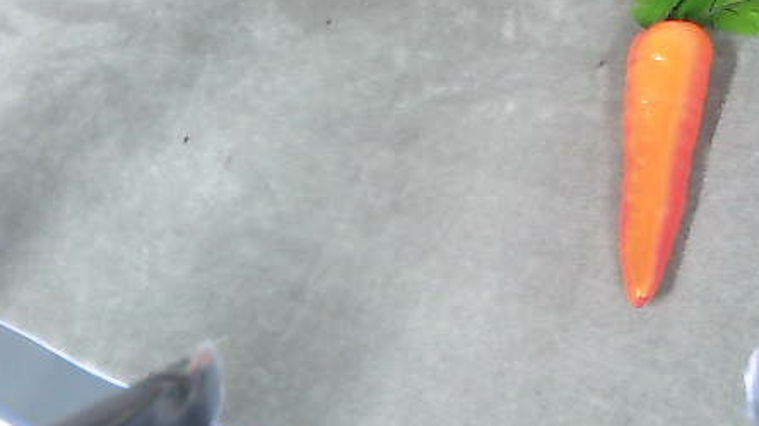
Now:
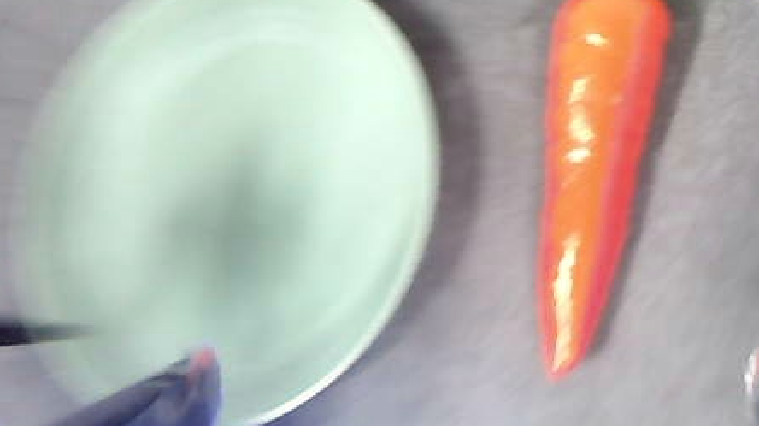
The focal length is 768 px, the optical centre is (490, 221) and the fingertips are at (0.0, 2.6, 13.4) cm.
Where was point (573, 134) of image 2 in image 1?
[644, 127]
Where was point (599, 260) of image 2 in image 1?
[666, 220]
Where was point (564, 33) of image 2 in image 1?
[635, 57]
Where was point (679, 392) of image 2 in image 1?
[733, 321]
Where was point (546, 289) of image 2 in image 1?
[625, 239]
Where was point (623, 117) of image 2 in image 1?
[682, 114]
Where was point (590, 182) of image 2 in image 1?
[658, 161]
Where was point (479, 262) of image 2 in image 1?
[568, 235]
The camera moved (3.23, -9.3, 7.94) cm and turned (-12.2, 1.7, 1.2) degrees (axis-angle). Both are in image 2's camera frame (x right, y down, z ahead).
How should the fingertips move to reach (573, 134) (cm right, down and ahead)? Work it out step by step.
In image 1: (644, 127)
Lens distortion: small
Corrected for the turn = (644, 127) rotated by (12.2, -1.7, -1.2) degrees = (624, -48)
Disparity in y = -48 − 134 = -182 px
Pixels from centre = -48 − 221 = -269 px
Depth = (focal length × move down − pixels from centre × move ahead) / disparity = (768 × (-9.3) − (-269) × 7.94) / (-182) = (-7142.4 − (-2135.86)) / (-182) = -5006.54 / (-182) = 27.5 cm
Right of the camera = (x − centre x) × depth / focal length = (573 − 490) × 27.5 / 768 = 3.0 cm
Down from the camera = (y − centre y) × depth / focal length = (134 − 221) × 27.5 / 768 = -3.1 cm
From the fingertips = (right, down, depth) − fingertips = (3.0, -3.1, 27.5) − (0.0, 2.6, 13.4) = (3.0, -5.7, 14.1) cm
Between the fingers? no
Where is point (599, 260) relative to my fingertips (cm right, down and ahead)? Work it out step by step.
In image 1: (666, 220)
Lens distortion: small
Corrected for the turn = (666, 220) rotated by (12.2, -1.7, -1.2) degrees = (644, 51)
Disparity in y = 51 − 260 = -209 px
Pixels from centre = 51 − 221 = -170 px
Depth = (focal length × move down − pixels from centre × move ahead) / disparity = (768 × (-9.3) − (-170) × 7.94) / (-209) = (-7142.4 − (-1349.8)) / (-209) = -5792.6 / (-209) = 27.7 cm
Right of the camera = (x − centre x) × depth / focal length = (599 − 490) × 27.7 / 768 = 3.9 cm
Down from the camera = (y − centre y) × depth / focal length = (260 − 221) × 27.7 / 768 = 1.4 cm
From the fingertips = (right, down, depth) − fingertips = (3.9, 1.4, 27.7) − (0.0, 2.6, 13.4) = (3.9, -1.2, 14.3) cm
Between the fingers? no
